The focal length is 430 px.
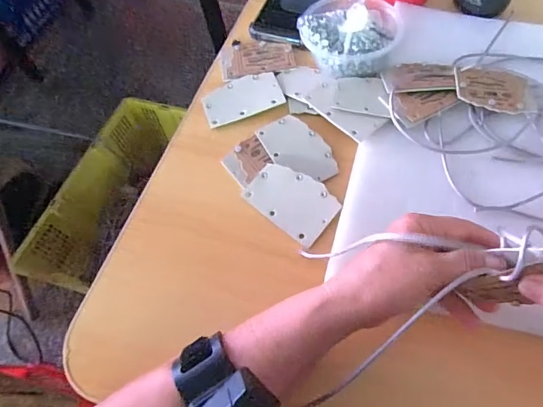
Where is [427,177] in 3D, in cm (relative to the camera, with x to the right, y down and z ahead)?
(15.1, -2.5, 38.8)

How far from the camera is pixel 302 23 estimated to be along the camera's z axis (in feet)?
1.442

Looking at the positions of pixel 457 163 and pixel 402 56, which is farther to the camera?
pixel 402 56

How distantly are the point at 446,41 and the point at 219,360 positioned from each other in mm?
423

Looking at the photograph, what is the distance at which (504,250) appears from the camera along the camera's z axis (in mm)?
278

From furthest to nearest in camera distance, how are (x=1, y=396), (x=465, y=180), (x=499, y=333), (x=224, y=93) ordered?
(x=1, y=396)
(x=224, y=93)
(x=465, y=180)
(x=499, y=333)

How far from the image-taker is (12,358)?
114.6 centimetres

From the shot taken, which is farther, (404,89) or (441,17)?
(441,17)

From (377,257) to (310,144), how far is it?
17.5 centimetres

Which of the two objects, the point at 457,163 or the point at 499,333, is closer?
the point at 499,333

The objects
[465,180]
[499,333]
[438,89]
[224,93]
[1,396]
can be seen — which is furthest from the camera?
[1,396]

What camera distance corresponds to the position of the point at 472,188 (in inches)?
14.79

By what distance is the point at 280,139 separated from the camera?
43.7 cm

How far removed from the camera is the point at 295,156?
42.6 cm

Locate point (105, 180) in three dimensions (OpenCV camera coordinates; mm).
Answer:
(-401, -60, 1132)

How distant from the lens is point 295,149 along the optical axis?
1.407 feet

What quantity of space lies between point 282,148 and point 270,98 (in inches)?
2.62

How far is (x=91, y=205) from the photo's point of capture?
3.681ft

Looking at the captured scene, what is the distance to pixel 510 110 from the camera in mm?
400

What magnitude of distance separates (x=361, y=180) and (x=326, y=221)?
53mm

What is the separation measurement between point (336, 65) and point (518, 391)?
0.349 metres

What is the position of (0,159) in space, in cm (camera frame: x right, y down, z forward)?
(-55.7, -9.5, 98.8)

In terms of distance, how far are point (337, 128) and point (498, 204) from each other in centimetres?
17.2
